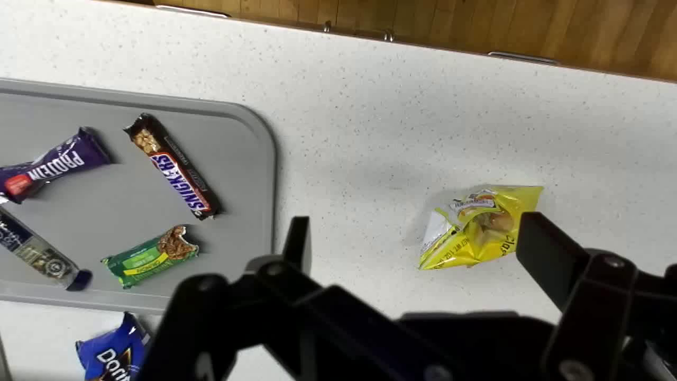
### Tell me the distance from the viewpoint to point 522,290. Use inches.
Around 20.6 inches.

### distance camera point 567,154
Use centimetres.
Around 44.1 centimetres.

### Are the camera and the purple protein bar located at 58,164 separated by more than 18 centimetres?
Yes.

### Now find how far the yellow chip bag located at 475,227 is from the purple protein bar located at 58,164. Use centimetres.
Around 45.7 centimetres.

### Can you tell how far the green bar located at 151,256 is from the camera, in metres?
Around 0.476 metres.

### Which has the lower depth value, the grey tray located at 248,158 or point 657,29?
The grey tray located at 248,158.

